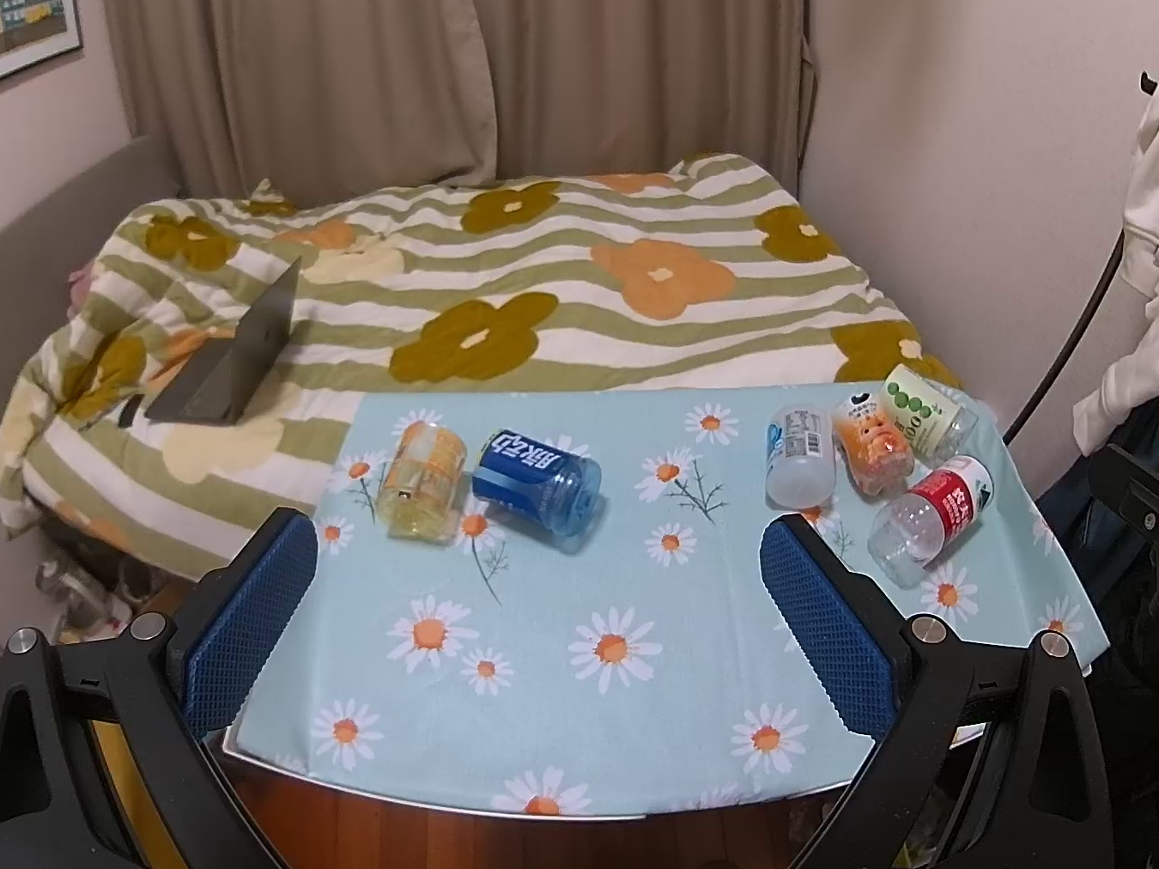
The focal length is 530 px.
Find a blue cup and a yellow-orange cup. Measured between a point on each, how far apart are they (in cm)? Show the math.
Blue cup: at (536, 487), depth: about 38.4 cm
Yellow-orange cup: at (421, 483), depth: about 39.4 cm
Gap in the image plane: about 8.8 cm
Depth gap = 39.4 - 38.4 = 1.0 cm
Total distance = sqrt(gap in the image plane^2 + depth gap^2) = sqrt(8.8^2 + 1.0^2) = 8.9 cm
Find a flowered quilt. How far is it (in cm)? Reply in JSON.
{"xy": [510, 285], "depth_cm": 102.4}
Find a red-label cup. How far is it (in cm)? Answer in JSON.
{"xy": [931, 515], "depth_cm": 31.6}
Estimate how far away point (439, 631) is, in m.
0.350
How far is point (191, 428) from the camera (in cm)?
77.7
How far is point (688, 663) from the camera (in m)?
0.317
